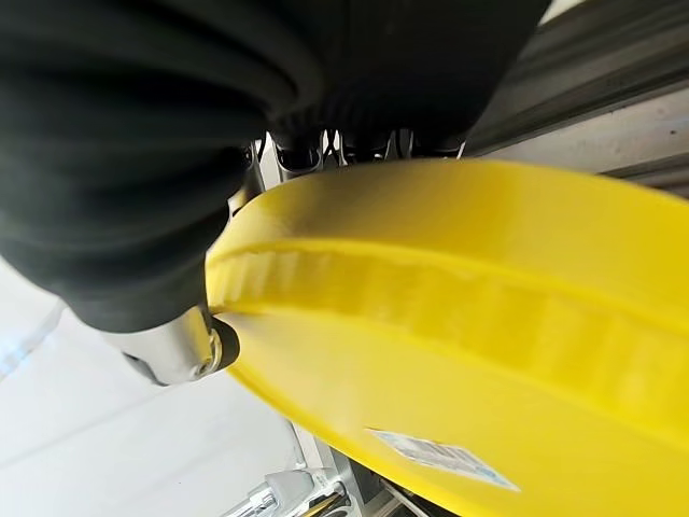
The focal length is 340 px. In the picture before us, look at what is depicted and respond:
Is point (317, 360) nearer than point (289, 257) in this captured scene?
No

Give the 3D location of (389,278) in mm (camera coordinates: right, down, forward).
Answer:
(13, 0, 73)

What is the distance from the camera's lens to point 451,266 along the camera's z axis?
68mm

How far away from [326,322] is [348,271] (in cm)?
1.4

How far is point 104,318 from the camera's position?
0.231 feet

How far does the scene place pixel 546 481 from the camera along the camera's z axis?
148 millimetres

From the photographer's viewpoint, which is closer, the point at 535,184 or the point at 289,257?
the point at 535,184

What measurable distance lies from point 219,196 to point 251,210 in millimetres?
40

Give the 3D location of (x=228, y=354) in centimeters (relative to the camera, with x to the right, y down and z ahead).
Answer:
(-3.1, 2.4, 10.8)

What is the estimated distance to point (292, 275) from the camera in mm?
83

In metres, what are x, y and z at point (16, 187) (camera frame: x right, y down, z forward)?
(-0.044, -0.013, 0.047)

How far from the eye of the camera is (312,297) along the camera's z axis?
0.080 m

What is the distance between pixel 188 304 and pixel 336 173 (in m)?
0.049

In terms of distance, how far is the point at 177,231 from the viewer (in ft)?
0.202

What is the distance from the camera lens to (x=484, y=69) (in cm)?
6.4

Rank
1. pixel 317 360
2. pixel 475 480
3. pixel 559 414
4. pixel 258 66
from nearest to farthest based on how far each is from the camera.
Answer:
pixel 258 66 → pixel 559 414 → pixel 317 360 → pixel 475 480

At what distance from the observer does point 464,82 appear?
0.069 meters

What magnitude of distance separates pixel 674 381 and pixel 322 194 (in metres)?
0.078

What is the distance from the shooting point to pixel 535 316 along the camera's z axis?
64mm

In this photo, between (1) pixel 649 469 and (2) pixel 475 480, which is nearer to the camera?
(1) pixel 649 469

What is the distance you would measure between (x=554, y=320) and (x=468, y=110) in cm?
5.0

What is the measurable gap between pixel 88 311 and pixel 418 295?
6.7 centimetres

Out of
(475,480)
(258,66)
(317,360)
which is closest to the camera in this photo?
(258,66)
